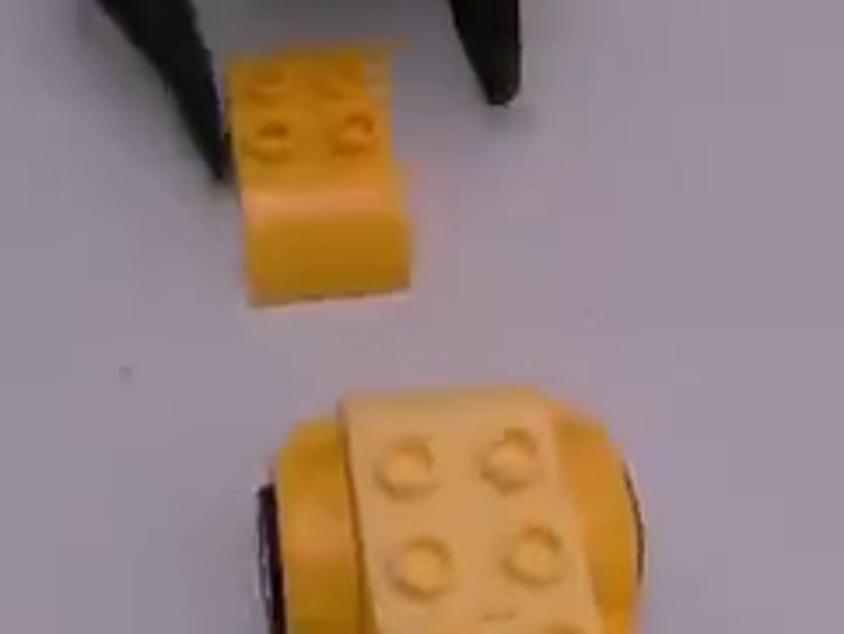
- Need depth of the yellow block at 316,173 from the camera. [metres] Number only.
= 0.27
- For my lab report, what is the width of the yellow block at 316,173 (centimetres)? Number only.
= 3
